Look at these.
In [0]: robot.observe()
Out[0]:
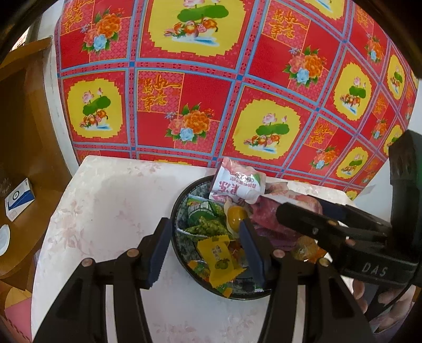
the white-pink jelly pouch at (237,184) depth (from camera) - 0.201 metres.
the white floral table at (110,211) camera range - 0.179 metres.
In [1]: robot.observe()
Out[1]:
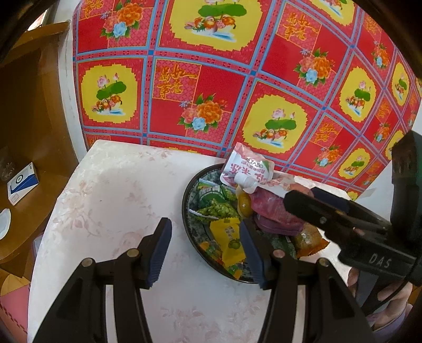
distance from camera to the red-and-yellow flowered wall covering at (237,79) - 0.196 metres.
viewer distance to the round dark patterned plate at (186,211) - 0.175 metres.
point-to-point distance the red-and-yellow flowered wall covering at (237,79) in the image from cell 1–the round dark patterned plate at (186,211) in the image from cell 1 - 0.192 metres.
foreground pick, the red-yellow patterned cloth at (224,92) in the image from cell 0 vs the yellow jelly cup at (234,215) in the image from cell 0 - The yellow jelly cup.
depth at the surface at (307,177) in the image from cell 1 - 0.337 metres.
